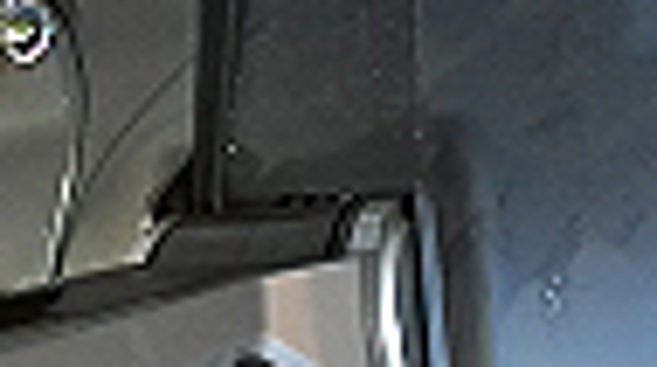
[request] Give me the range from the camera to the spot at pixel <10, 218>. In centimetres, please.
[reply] 57 centimetres
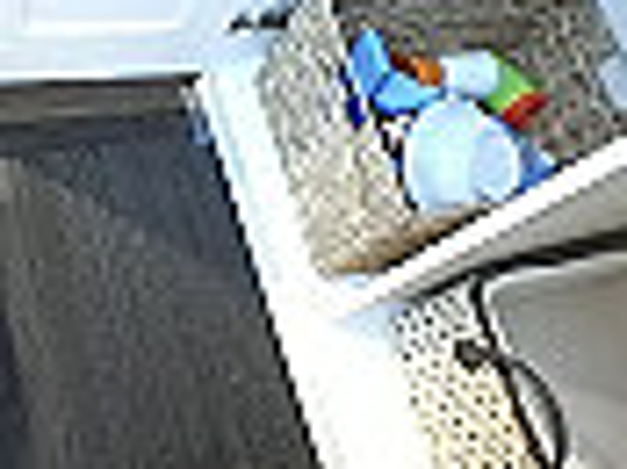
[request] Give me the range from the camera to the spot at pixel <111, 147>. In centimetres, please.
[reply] 86 centimetres
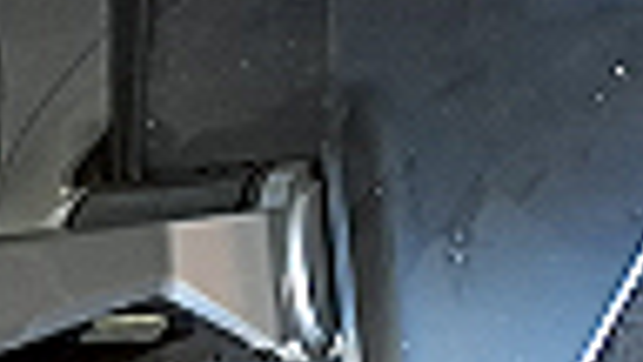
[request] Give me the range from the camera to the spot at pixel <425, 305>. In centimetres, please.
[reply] 39 centimetres
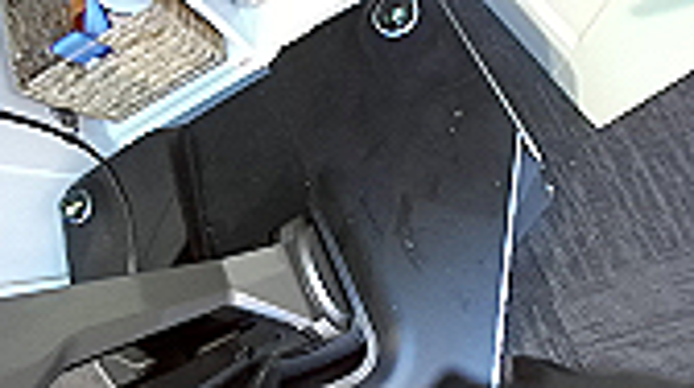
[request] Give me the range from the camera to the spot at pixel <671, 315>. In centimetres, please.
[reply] 56 centimetres
